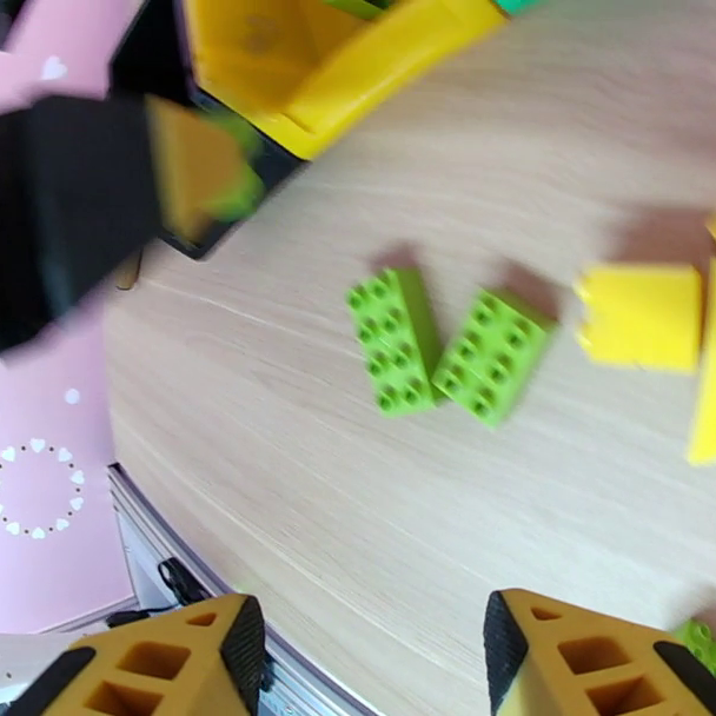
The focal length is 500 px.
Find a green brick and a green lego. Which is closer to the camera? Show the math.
Green brick: pixel (391, 311), depth ≈ 21.9 cm
Green lego: pixel (696, 635), depth ≈ 14.6 cm
Comparison: 14.6 < 21.9
Closer: green lego
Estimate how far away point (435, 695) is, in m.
0.275
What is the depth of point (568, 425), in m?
0.192
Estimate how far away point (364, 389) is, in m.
0.266
